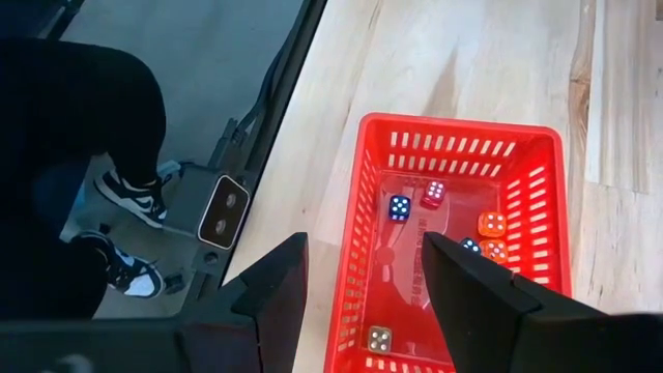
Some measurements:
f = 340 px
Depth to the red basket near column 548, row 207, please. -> about 18.4 centimetres
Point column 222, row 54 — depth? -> about 132.5 centimetres
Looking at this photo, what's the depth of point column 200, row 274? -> about 24.1 centimetres
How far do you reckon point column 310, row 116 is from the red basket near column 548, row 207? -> about 18.0 centimetres
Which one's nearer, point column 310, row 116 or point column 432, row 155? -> point column 432, row 155
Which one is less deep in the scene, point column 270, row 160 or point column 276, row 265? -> point column 276, row 265
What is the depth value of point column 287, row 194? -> about 25.5 centimetres
